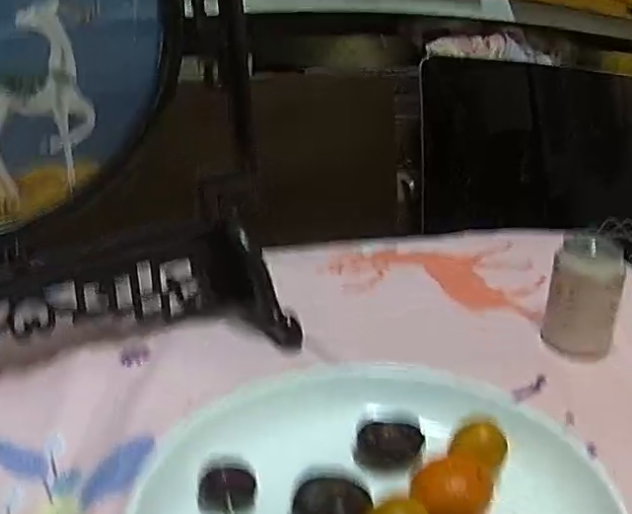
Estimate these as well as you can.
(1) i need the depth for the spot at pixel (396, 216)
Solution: 126.5 centimetres
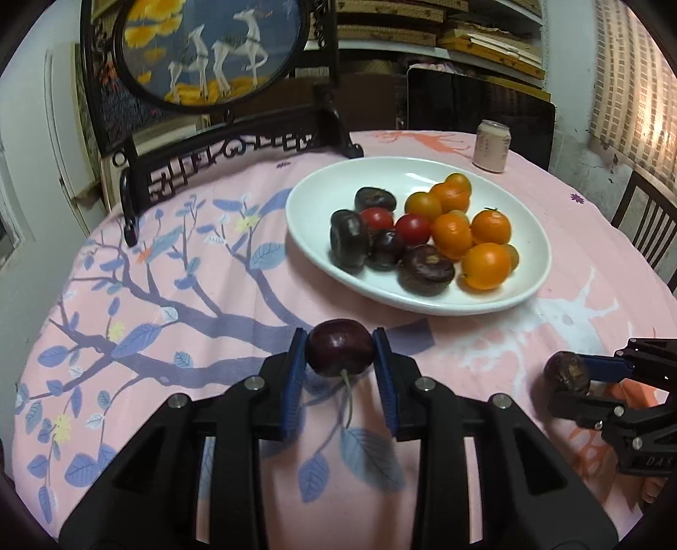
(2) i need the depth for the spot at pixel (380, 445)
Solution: 11.3 centimetres
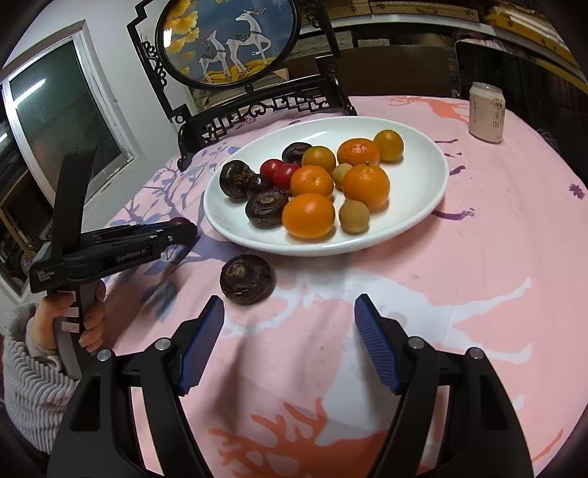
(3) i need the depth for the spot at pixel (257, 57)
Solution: 34.5 centimetres
